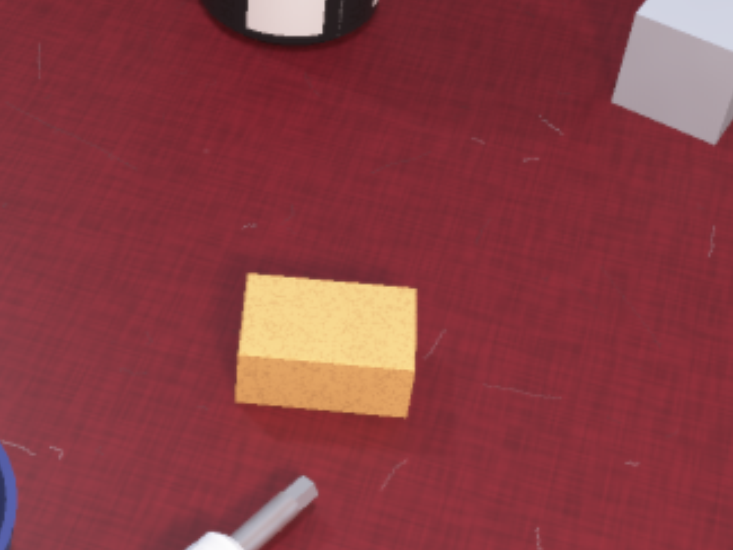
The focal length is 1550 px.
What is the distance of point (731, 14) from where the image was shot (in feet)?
2.151

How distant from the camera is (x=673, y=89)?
0.664 m

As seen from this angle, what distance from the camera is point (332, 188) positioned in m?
0.631

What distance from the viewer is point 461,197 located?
63.5cm

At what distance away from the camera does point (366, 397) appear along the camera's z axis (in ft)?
1.789
